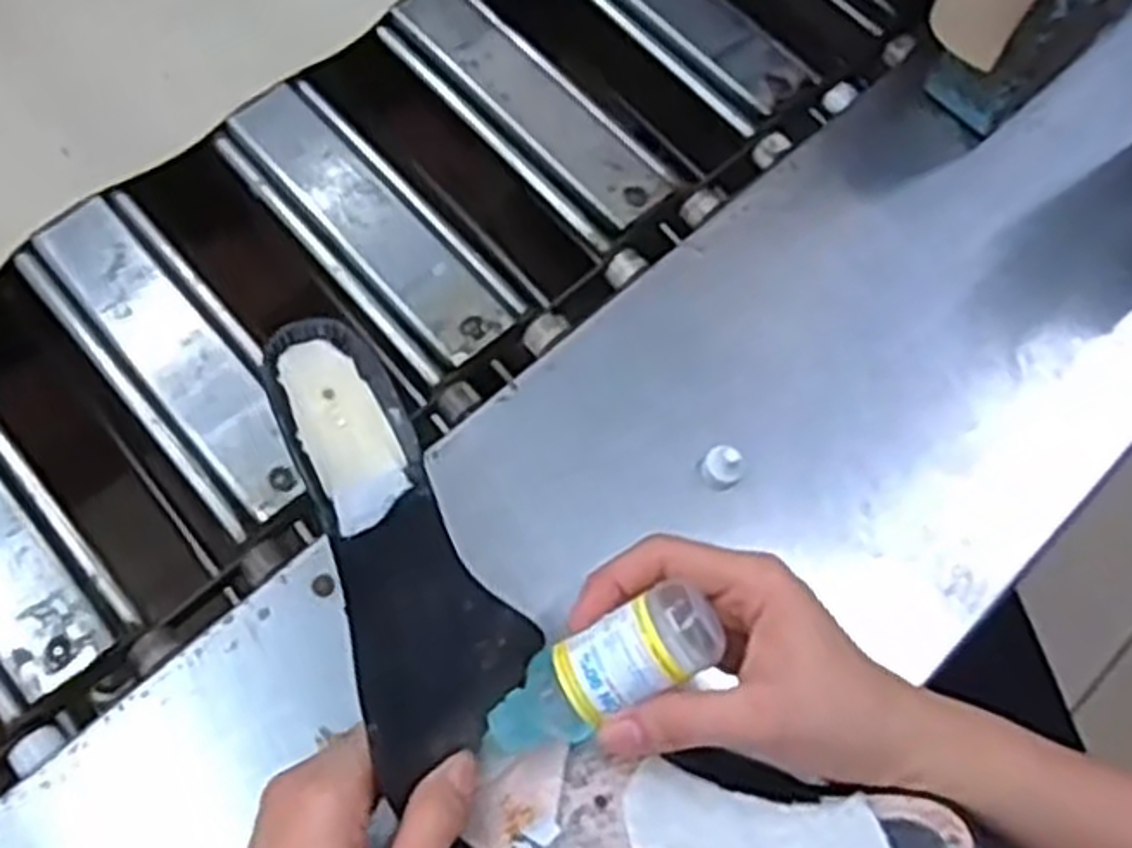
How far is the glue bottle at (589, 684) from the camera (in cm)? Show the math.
Edge pixels: (482, 743), (715, 611)
Physical size ≈ 9.9 cm
Size in the image = √((715 - 482)² + (743 - 611)²) = 268 px
Focal length ≈ 1110 px
Distance from the camera = focal length × physical size / size in the image = 1110 × 9.9 / 268 = 41.0 cm
